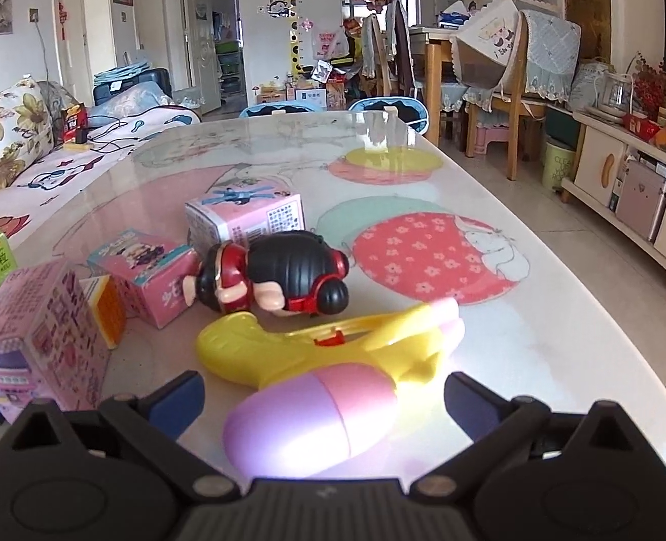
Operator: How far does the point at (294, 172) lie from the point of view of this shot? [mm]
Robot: 451 mm
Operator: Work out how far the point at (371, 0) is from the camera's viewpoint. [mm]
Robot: 3719 mm
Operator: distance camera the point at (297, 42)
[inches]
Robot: 132.8 in
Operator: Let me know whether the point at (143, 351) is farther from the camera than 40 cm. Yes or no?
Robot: no
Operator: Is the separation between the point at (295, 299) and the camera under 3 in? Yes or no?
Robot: no
